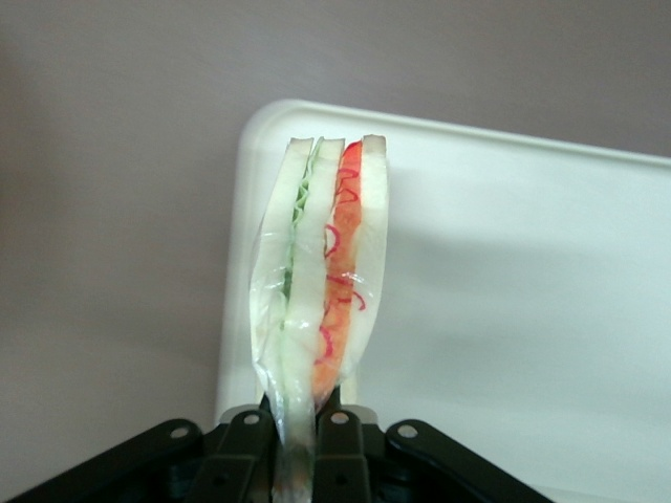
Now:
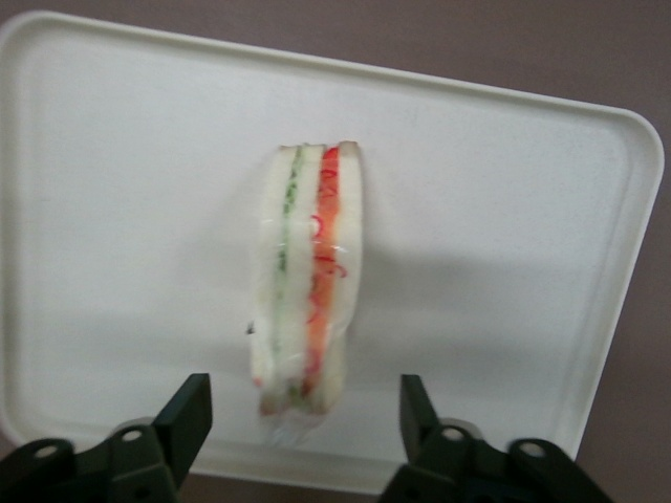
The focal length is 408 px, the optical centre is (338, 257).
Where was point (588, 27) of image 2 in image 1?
out of view
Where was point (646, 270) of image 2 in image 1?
out of view
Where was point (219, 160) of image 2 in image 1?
[433, 224]
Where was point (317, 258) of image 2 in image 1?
moved
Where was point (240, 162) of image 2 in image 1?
[451, 226]
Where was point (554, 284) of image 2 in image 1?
out of view
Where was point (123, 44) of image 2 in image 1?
[359, 125]
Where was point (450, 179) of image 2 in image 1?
[642, 243]
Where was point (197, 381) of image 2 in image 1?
on the gripper
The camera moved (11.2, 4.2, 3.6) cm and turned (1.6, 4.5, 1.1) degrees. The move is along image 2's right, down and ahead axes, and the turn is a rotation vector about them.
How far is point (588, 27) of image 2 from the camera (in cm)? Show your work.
Same point in image 1: out of view, so can't triangulate
Estimated depth ≈ 23.2 cm
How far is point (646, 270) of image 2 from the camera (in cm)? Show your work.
Same point in image 1: out of view, so can't triangulate
Estimated depth ≈ 26.1 cm
